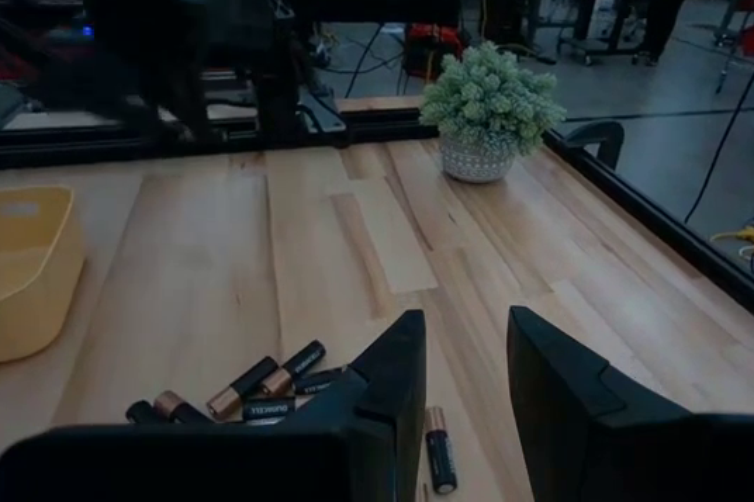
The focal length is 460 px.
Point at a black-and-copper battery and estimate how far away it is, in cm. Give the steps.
Position in the image: (276, 384)
Edge pixels: (264, 394), (322, 345)
Size in the image = √((322 − 264)² + (394 − 345)²) = 76 px
True size ≈ 4.9 cm
Depth = focal length × true size / size in the image = 460 × 4.9 / 76 = 29.7 cm
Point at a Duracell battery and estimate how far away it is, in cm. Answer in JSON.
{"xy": [242, 388], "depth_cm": 29.2}
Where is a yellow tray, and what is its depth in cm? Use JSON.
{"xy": [20, 227], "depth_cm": 38.7}
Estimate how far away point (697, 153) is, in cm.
272.9
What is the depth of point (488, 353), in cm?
33.9
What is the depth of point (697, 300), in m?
0.400
